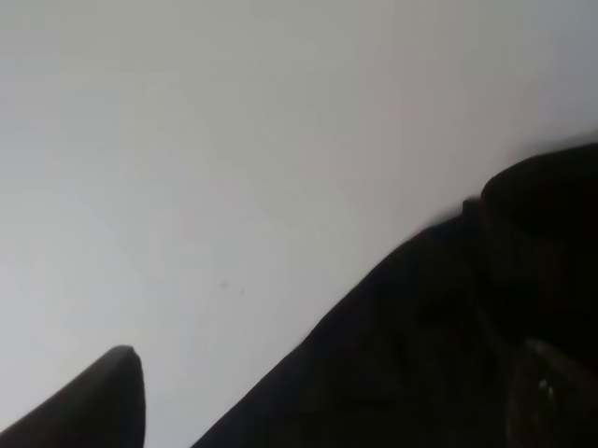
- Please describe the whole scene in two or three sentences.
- A piece of dark, apparently black fabric lies across the lower right of the view against a plain, pale surface. Dark, rounded shapes, which are probably the gripper's fingers, protrude at the bottom edge. The image is dim and somewhat blurred.
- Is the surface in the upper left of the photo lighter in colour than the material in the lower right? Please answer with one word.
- Yes
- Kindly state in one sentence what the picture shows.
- The picture shows a dark piece of fabric on a plain, light-coloured surface, with what appear to be dark gripper fingers at the bottom edge.
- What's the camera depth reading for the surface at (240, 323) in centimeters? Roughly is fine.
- Somewhere near 28 centimetres.
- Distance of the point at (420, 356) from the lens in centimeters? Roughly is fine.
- 27 centimetres, roughly.
